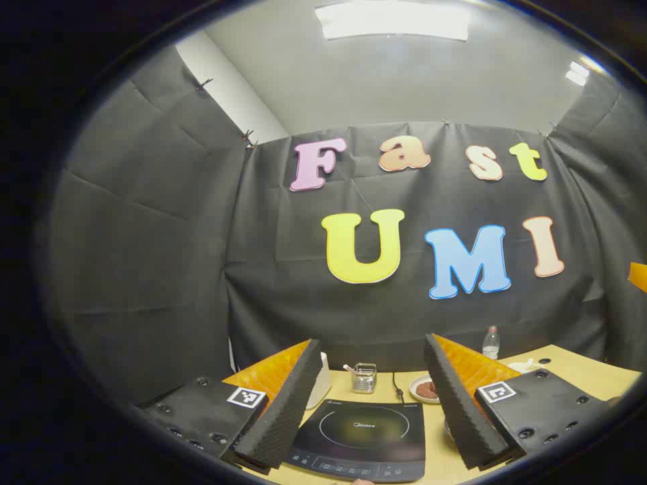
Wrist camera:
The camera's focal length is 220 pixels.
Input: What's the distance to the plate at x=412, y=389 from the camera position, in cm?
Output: 54.1 centimetres
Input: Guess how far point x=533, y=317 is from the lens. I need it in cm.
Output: 55.4 centimetres
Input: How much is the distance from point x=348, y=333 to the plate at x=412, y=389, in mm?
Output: 387 millimetres
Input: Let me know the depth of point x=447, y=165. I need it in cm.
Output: 90.2 centimetres
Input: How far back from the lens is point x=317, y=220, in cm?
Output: 100.8 centimetres
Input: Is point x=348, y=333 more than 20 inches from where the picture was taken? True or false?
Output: True
